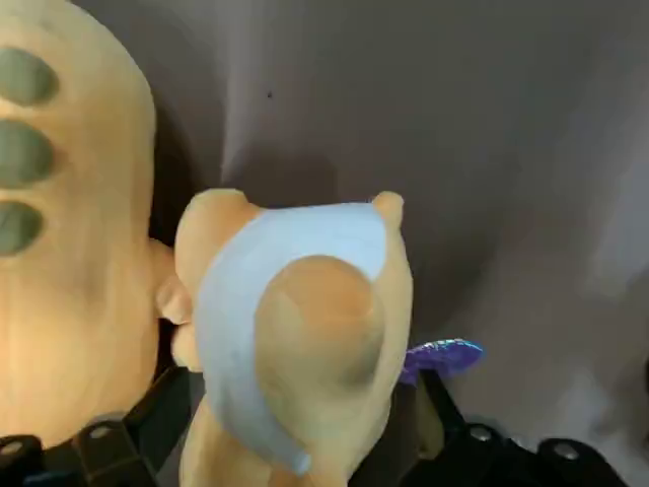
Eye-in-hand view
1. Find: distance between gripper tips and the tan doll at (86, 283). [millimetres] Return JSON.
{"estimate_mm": 107}
